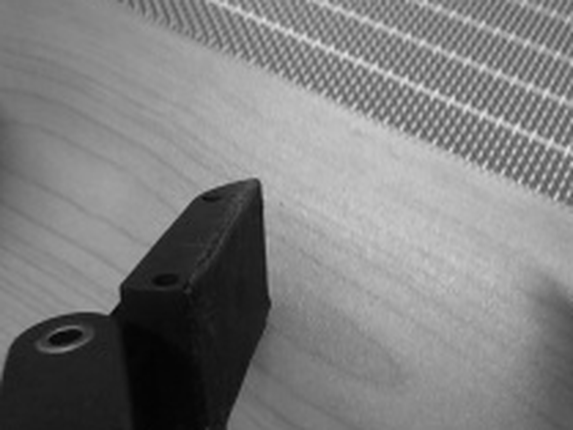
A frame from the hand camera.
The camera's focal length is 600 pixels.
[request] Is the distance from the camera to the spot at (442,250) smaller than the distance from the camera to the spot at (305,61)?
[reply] Yes
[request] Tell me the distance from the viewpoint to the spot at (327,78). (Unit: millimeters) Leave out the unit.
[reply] 138
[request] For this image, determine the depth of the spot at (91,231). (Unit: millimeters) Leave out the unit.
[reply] 126
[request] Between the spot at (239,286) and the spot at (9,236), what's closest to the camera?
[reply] spot at (239,286)
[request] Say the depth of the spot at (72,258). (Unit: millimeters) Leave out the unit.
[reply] 123
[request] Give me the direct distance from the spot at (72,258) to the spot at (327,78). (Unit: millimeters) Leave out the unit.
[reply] 66
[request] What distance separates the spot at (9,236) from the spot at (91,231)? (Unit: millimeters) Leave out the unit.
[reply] 16
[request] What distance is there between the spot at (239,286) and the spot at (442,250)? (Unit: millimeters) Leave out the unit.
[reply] 47
